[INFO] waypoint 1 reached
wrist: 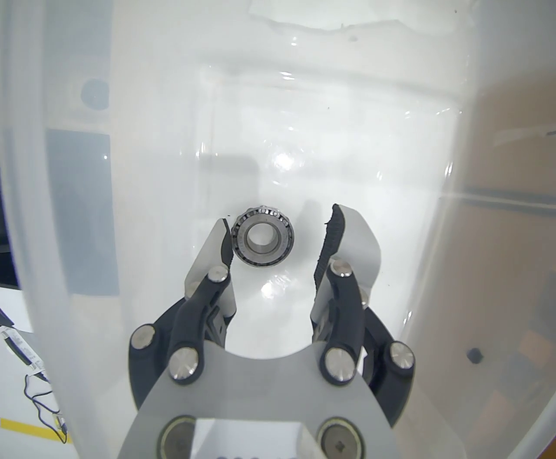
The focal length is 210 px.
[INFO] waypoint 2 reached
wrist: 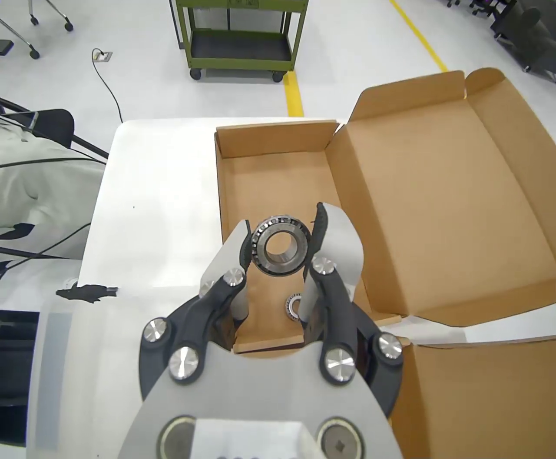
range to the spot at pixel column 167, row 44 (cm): 135.0
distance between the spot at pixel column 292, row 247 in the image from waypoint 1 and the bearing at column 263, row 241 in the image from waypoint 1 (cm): 2.1
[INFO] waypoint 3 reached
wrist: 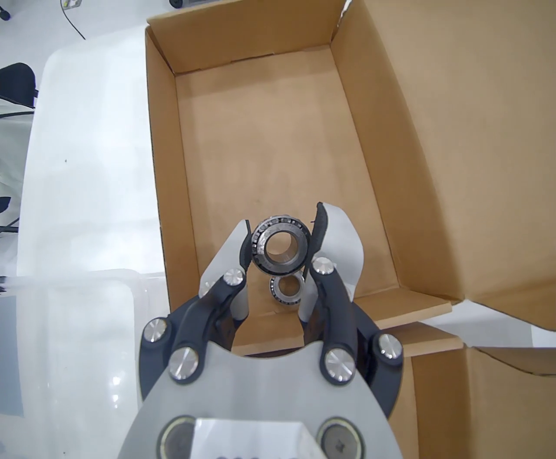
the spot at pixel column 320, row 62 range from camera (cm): 24.2
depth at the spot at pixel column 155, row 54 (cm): 20.3
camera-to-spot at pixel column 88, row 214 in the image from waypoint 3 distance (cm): 23.2
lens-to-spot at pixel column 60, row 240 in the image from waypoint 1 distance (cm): 13.5
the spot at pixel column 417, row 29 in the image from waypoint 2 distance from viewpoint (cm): 172.0
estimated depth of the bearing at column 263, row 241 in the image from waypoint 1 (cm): 14.1
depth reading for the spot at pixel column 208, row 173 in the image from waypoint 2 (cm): 37.4
